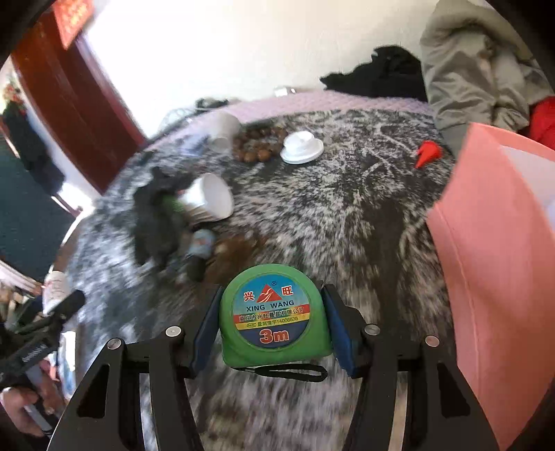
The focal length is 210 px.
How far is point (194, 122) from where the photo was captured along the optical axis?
0.50 meters

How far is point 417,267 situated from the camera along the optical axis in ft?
0.54

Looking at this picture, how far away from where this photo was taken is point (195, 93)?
0.56m

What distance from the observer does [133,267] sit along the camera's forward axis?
254 mm

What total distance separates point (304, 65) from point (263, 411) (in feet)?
2.26

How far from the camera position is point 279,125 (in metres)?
0.35

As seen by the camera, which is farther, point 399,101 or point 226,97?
point 226,97

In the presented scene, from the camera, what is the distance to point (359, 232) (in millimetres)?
200

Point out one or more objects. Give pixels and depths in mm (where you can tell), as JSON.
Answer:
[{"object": "green tape measure", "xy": [274, 316], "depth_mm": 93}, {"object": "fur cover", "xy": [347, 208], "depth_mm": 220}, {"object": "dark gloves", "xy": [156, 215], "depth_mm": 224}, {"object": "pink bag", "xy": [496, 260]}, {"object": "paper cup", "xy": [212, 198], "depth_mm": 237}, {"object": "small red cone", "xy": [428, 154], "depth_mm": 218}]

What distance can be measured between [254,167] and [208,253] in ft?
0.48

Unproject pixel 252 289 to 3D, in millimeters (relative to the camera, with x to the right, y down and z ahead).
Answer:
(-11, 27, 101)

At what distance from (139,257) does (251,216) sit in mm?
148

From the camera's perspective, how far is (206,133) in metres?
0.39

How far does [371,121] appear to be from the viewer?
0.989 feet

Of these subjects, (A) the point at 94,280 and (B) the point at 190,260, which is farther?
(A) the point at 94,280

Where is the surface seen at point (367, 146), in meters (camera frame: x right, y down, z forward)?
(0.134, -0.125, 0.267)

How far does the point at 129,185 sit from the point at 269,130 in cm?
34.4

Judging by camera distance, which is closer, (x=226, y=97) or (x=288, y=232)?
(x=288, y=232)
